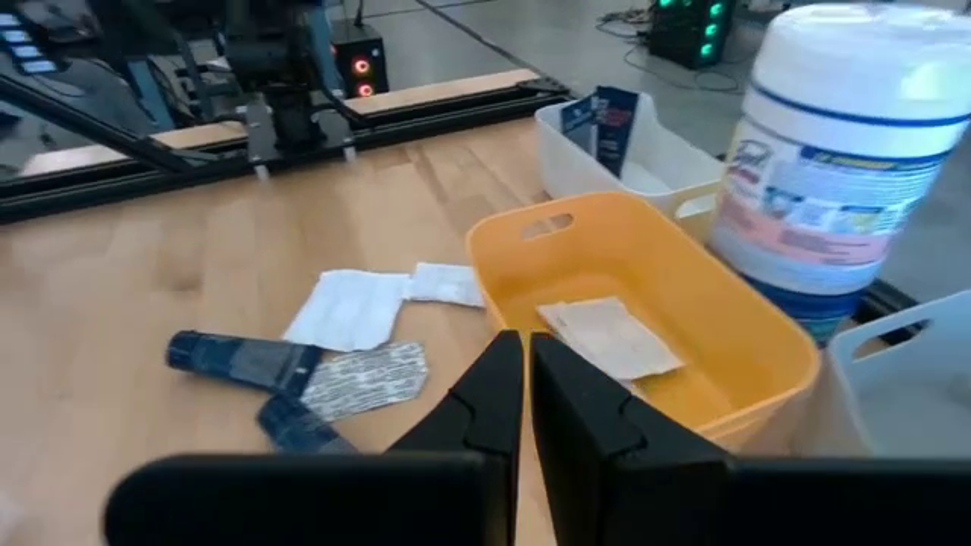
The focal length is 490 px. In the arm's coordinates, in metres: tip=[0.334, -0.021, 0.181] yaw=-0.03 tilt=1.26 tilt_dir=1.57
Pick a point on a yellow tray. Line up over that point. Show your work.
Yellow tray: at (637, 304)
Spot straight below the gripper: below the image
Error right in the image: about 0.098 m
Error up in the image: about 0.215 m
Image right, in the arm's axes = (cos(yaw), sin(yaw)) = (cos(-0.03), sin(-0.03)) = (1.000, -0.030)
Image up, in the arm's axes = (-sin(yaw), cos(yaw)) = (0.030, 1.000)
Move = error right * image right + error up * image up = 0.098 * (1.000, -0.030) + 0.215 * (0.030, 1.000) = (0.104, 0.212) m
New position = tip + move = (0.334, -0.021) + (0.104, 0.212) = (0.438, 0.191) m
Distance to move = sqrt(0.104^2 + 0.212^2) = 0.236 m
Lined up before the move (within 0.02 m)? 0.236 >= 0.02, so no
